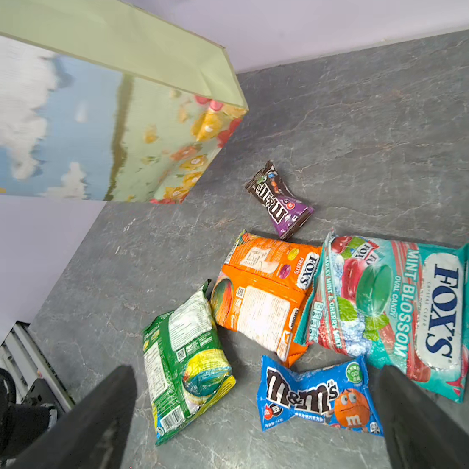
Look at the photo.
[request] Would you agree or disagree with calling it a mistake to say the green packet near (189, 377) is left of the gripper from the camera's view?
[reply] Disagree.
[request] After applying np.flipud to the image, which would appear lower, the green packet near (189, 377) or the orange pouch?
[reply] The orange pouch.
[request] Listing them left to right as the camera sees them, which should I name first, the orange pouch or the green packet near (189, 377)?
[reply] The green packet.
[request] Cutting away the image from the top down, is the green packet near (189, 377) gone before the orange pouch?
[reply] No.
